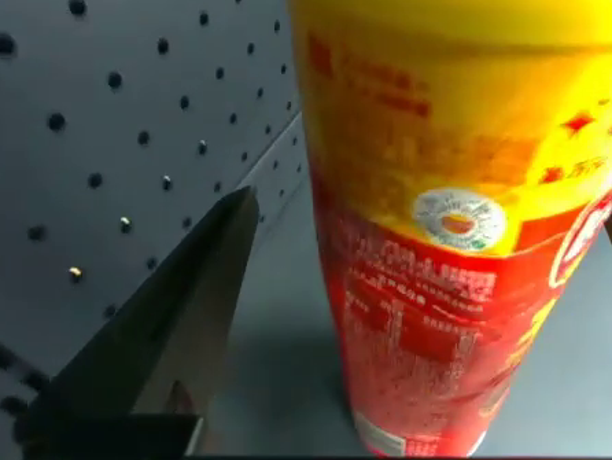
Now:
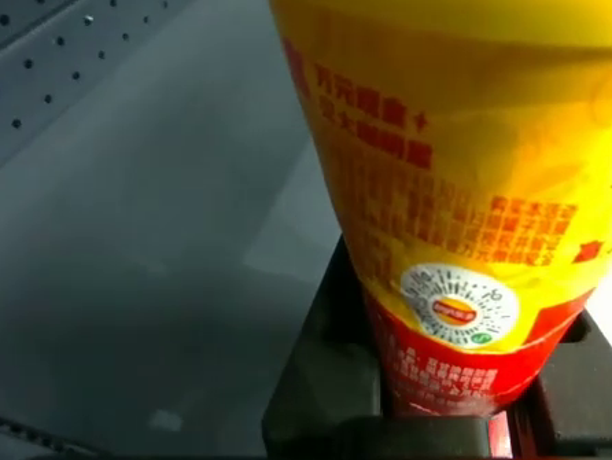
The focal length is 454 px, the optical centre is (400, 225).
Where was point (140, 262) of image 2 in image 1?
hidden
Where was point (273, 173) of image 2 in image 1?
hidden
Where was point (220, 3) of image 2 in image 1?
hidden
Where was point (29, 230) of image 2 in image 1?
[290, 326]
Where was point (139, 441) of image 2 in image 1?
out of view
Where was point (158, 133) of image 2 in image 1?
hidden
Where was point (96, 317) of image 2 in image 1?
hidden
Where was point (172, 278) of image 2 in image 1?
hidden
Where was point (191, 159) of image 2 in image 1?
hidden
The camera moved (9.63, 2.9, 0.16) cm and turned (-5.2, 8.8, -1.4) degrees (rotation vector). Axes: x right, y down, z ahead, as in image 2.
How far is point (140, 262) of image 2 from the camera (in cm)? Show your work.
In image 1: hidden, so can't triangulate
Depth by eye ≈ 23.4 cm
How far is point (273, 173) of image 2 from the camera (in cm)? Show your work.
In image 1: hidden, so can't triangulate
Depth by eye ≈ 28.2 cm
